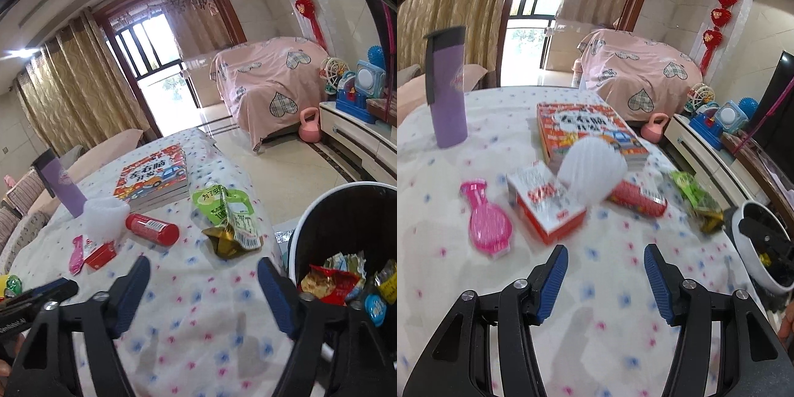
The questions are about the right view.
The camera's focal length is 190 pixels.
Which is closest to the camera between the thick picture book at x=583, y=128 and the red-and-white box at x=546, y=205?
The red-and-white box.
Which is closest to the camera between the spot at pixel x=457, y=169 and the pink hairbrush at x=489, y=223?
The pink hairbrush at x=489, y=223.
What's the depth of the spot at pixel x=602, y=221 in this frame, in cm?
~21.2 cm.
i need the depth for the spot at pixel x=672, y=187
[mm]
~286 mm.
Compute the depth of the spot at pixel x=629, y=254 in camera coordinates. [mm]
~190 mm.
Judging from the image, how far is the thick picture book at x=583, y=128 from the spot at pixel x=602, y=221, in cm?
~15.8 cm.
